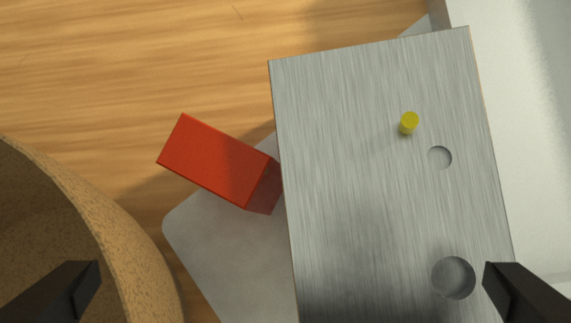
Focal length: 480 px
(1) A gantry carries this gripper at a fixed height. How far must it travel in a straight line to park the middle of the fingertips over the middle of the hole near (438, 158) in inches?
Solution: 2 inches.
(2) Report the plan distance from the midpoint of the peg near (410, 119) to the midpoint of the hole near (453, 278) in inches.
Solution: 2 inches.
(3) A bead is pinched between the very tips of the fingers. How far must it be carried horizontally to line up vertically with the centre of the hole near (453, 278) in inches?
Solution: 2 inches.
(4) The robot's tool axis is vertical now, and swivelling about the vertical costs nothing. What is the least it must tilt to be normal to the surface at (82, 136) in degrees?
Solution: 0°.
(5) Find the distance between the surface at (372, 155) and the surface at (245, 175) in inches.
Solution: 2 inches.
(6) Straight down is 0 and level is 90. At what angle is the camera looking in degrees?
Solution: 12°.
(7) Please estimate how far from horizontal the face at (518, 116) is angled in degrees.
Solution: 0°.
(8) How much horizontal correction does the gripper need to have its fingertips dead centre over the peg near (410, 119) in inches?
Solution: 2 inches.
